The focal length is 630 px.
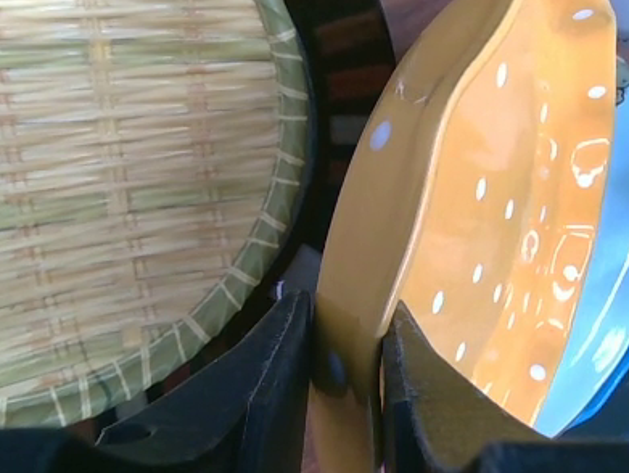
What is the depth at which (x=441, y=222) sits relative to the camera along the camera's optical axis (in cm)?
18.3

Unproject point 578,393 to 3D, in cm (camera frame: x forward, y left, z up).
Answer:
(31.6, -13.6, -8.1)

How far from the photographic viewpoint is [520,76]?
0.19 meters

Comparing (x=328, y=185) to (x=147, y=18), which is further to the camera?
(x=328, y=185)

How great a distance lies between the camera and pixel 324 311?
0.445 feet

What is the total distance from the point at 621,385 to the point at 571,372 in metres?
0.13

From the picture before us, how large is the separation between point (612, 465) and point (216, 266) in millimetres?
191

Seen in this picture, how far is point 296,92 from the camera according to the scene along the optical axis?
20.7 centimetres

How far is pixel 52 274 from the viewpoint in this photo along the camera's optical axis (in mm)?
197

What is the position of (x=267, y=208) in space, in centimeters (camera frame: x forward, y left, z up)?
(21.7, 1.5, 1.0)

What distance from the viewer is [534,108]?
0.690ft

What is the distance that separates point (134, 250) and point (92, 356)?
0.04m

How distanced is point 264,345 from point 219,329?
112 mm

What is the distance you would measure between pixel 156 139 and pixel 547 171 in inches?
5.50

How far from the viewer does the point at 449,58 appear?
0.13 m

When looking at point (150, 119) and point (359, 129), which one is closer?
point (150, 119)

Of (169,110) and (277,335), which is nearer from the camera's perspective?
(277,335)

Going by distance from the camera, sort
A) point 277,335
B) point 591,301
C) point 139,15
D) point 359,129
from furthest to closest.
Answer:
point 591,301
point 359,129
point 139,15
point 277,335

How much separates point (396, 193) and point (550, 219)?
13.6cm

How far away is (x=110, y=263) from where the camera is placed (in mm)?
204

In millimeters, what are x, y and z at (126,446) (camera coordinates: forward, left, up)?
(66, 19, -21)

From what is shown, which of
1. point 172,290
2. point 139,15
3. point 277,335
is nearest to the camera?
point 277,335

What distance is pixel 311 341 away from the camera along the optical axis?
139 mm
